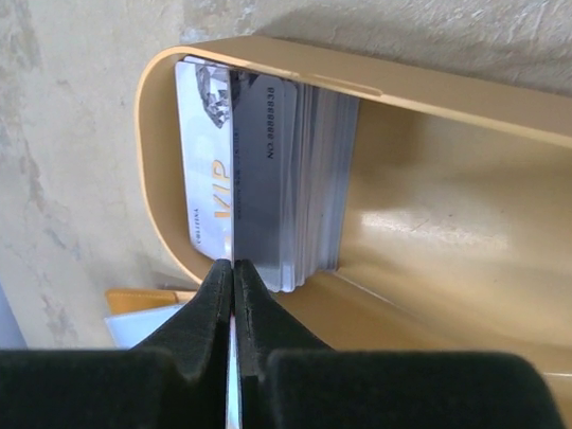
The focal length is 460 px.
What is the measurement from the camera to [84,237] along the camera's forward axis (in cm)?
37.4

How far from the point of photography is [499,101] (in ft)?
0.386

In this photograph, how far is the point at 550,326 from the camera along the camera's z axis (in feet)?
0.522

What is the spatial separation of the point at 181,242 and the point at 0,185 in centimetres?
36.6

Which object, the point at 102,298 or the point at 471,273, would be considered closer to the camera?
the point at 471,273

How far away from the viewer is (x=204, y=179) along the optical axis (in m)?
0.189

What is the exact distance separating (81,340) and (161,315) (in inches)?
10.32

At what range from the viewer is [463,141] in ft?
0.504

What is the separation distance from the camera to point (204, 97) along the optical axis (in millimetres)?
170

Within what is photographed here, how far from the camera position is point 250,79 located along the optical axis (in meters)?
0.152

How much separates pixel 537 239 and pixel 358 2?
0.096 metres

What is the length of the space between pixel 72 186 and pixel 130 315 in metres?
0.133

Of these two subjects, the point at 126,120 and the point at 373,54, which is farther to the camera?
the point at 126,120

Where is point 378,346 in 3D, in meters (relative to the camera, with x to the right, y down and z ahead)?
(0.034, 0.050, 0.177)

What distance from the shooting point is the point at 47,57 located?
30.1cm

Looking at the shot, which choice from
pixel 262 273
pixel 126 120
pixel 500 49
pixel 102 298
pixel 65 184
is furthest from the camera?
pixel 102 298

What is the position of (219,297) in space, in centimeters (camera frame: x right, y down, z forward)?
(-1.6, 1.9, 10.6)

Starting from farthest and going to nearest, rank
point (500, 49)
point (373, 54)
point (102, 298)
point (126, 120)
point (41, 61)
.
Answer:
point (102, 298) > point (41, 61) > point (126, 120) > point (373, 54) > point (500, 49)

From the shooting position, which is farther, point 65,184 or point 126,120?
point 65,184

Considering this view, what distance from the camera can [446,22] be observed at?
0.144 meters

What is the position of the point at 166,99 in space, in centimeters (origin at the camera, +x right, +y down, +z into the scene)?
(-4.9, -4.7, 18.5)

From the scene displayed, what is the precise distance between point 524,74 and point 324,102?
2.24 inches

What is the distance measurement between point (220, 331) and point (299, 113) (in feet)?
0.273
